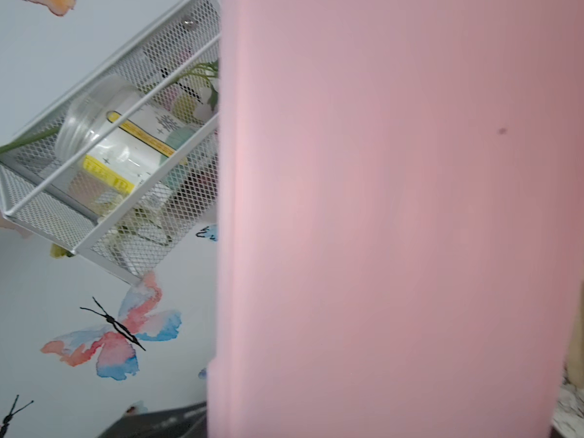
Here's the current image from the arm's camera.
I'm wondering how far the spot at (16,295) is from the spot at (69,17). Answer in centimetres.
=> 29.3 cm
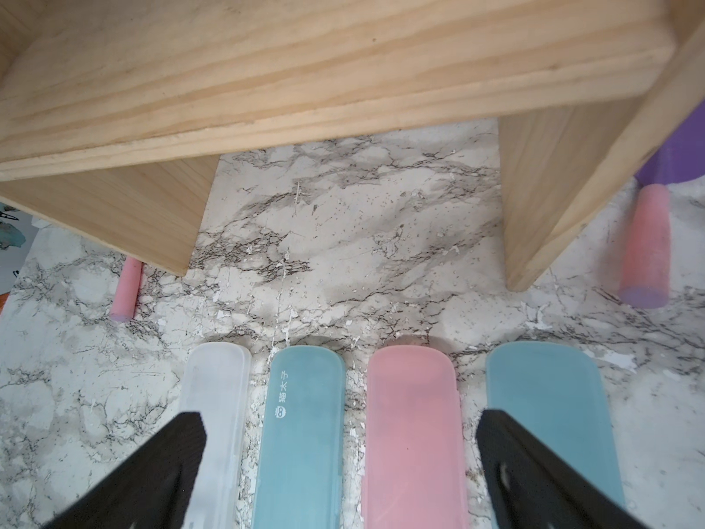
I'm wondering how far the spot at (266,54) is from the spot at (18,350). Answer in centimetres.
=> 58.0 cm
